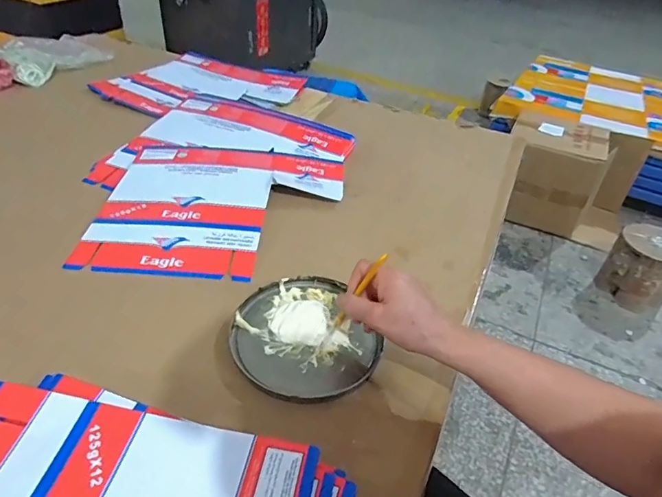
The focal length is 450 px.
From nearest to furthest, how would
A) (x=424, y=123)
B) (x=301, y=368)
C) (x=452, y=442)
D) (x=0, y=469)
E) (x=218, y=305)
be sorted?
(x=0, y=469)
(x=301, y=368)
(x=218, y=305)
(x=424, y=123)
(x=452, y=442)

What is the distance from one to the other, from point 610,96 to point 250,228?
251.1 centimetres

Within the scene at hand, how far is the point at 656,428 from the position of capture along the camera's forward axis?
1.141 ft

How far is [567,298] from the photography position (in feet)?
5.44

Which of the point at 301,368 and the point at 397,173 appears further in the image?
the point at 397,173

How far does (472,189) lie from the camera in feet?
2.50

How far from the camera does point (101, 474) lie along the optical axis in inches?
13.69

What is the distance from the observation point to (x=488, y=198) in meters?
0.75

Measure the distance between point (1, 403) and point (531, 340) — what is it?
145.8cm

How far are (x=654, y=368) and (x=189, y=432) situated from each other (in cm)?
155.5

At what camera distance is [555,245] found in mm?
1923

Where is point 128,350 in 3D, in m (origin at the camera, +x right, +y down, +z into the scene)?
(-0.210, 0.106, 0.467)

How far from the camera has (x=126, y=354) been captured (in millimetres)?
464

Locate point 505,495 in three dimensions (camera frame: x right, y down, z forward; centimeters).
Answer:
(42.2, 59.8, 108.8)

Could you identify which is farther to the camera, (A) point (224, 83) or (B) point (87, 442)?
(A) point (224, 83)

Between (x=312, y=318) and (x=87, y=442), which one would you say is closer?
(x=87, y=442)

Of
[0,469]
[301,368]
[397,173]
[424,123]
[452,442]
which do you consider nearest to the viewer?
[0,469]

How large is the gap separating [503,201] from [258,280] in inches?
17.25

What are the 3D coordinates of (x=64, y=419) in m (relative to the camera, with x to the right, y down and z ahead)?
(-0.223, 0.143, 0.376)

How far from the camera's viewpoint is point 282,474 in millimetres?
346

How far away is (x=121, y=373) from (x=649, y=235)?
1780 millimetres

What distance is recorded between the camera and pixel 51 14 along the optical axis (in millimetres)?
1893

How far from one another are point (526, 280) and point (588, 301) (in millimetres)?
221
